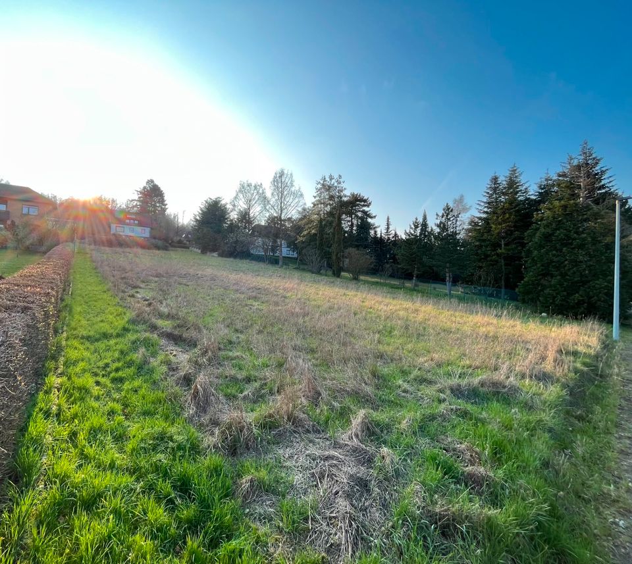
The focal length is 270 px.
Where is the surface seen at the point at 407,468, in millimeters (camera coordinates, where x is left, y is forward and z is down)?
(-882, 2598, 1788)

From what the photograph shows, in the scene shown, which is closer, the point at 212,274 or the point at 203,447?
the point at 203,447

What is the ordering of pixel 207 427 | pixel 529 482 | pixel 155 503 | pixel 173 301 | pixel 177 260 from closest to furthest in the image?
1. pixel 155 503
2. pixel 529 482
3. pixel 207 427
4. pixel 173 301
5. pixel 177 260

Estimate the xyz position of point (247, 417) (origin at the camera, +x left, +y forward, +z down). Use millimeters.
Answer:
(808, 3180, 1594)

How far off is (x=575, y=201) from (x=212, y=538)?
24.1 metres

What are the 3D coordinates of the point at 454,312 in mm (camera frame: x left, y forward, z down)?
(-6361, 12422, 1390)

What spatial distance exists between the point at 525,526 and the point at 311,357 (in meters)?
3.79

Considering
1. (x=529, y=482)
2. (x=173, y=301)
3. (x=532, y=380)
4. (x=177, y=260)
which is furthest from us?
(x=177, y=260)

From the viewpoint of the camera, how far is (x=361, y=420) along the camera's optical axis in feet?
10.4

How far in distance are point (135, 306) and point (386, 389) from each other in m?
7.49

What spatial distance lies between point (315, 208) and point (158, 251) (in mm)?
21896

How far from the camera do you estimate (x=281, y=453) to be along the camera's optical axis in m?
2.78

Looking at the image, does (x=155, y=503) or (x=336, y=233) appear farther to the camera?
(x=336, y=233)

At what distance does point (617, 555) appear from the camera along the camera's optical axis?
208cm

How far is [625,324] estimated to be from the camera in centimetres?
1579

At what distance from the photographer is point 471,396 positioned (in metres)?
4.25

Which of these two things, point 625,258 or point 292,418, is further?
point 625,258

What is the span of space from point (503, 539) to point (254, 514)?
185 cm

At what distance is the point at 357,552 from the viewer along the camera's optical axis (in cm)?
186

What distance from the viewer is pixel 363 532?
2.00m

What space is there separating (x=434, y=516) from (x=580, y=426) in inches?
130

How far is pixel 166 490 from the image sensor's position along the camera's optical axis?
86.0 inches

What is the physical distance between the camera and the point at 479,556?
1.84 meters
